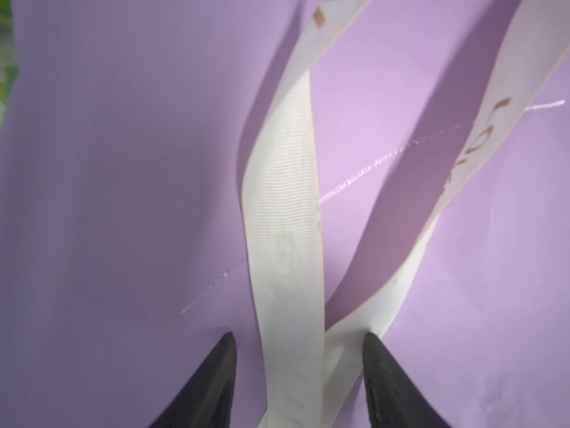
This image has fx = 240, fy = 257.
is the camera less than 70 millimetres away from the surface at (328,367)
No.

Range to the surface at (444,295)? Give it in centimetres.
Estimated at 9.4 centimetres.

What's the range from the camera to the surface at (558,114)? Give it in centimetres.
About 7.9 centimetres from the camera.

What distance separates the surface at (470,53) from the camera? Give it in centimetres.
Close to 7.7 centimetres.

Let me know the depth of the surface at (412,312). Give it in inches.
3.9 inches or so.

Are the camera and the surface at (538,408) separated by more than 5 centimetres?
Yes.

